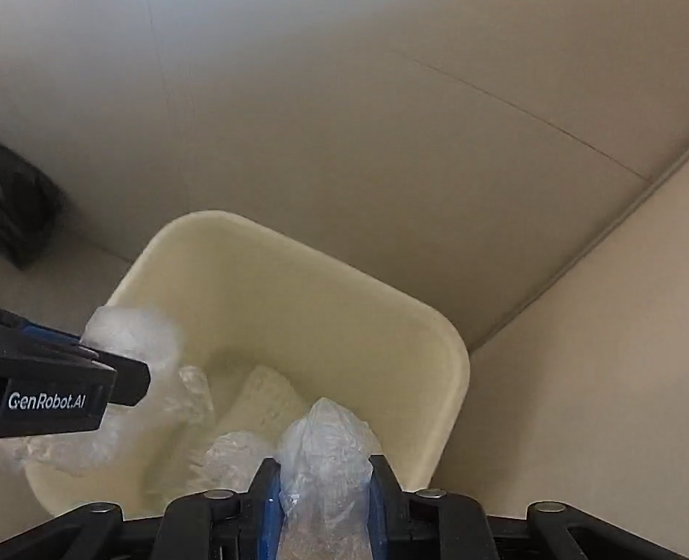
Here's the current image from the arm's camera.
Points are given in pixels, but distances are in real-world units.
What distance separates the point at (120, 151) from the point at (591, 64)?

39.8 cm

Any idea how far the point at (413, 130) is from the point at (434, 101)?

2.8 cm

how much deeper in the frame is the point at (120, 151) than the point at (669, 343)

22.9 cm

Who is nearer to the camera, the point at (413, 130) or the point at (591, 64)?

the point at (591, 64)

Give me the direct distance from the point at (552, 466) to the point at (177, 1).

37.1 cm

